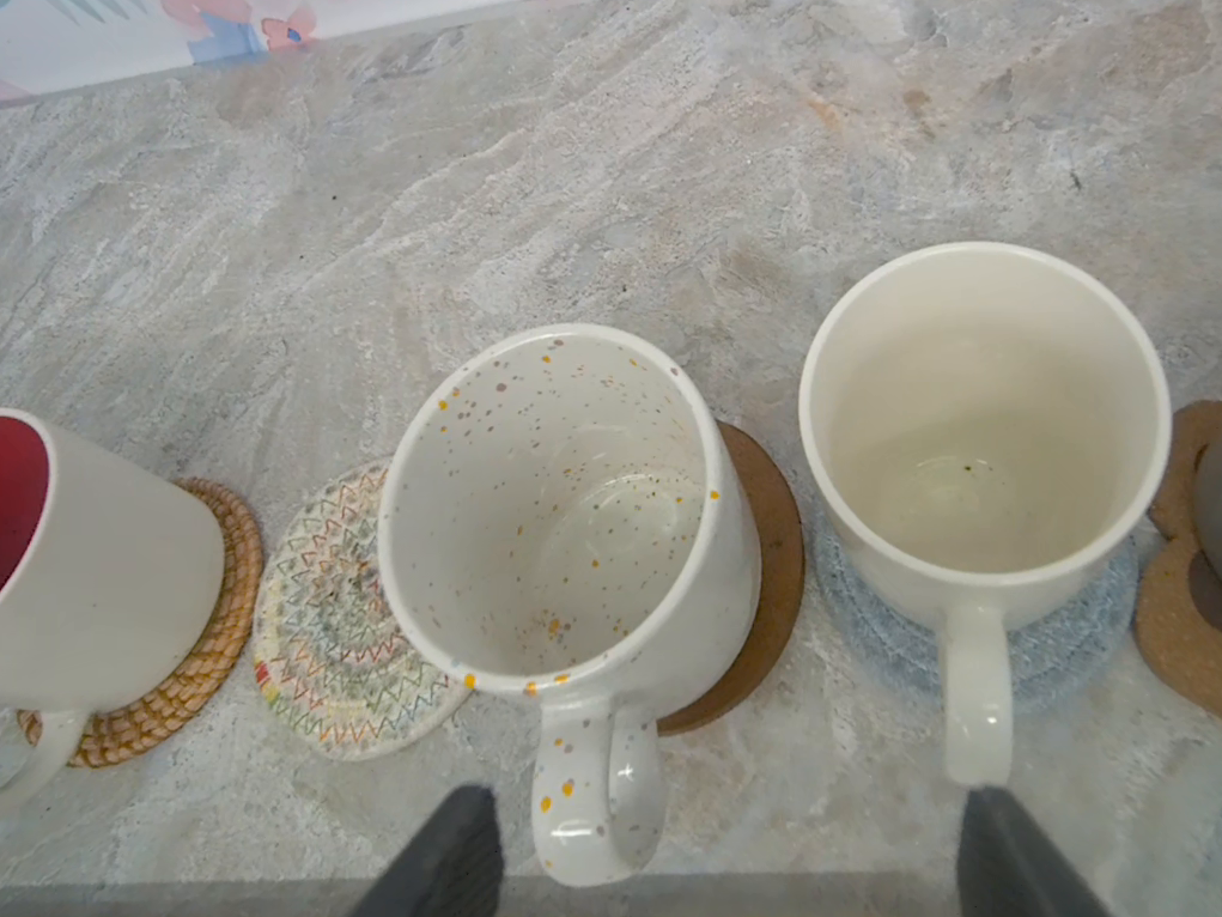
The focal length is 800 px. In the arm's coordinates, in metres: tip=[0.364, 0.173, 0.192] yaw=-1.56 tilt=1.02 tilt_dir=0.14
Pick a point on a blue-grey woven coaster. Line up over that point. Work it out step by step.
Blue-grey woven coaster: at (1063, 649)
Going straight down, the gripper lands at: (836, 862)
Error right in the picture ~ 0.076 m
Error up in the picture ~ 0.053 m
Picture right, in the arm's axes = (cos(yaw), sin(yaw)) = (cos(-1.56), sin(-1.56)) = (0.011, -1.000)
Picture up, in the arm's axes = (-sin(yaw), cos(yaw)) = (1.000, 0.011)
Move = error right * picture right + error up * picture up = 0.076 * (0.011, -1.000) + 0.053 * (1.000, 0.011) = (0.054, -0.075) m
Goal = tip + move = (0.364, 0.173) + (0.054, -0.075) = (0.418, 0.098) m
Distance to move = sqrt(0.054**2 + (-0.075)**2) = 0.092 m
Lined up before moving (within 0.02 m)? 0.092 >= 0.02, so no
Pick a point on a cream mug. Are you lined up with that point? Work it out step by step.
Cream mug: at (567, 529)
Going straight down, the gripper lands at: (836, 862)
Error right in the picture ~ -0.086 m
Error up in the picture ~ 0.098 m
Picture right, in the arm's axes = (cos(yaw), sin(yaw)) = (cos(-1.56), sin(-1.56)) = (0.011, -1.000)
Picture up, in the arm's axes = (-sin(yaw), cos(yaw)) = (1.000, 0.011)
Move = error right * picture right + error up * picture up = -0.086 * (0.011, -1.000) + 0.098 * (1.000, 0.011) = (0.097, 0.087) m
Goal = tip + move = (0.364, 0.173) + (0.097, 0.087) = (0.461, 0.260) m
Distance to move = sqrt(0.097**2 + 0.087**2) = 0.130 m
Lined up (within 0.02 m)? 0.130 >= 0.02, so no
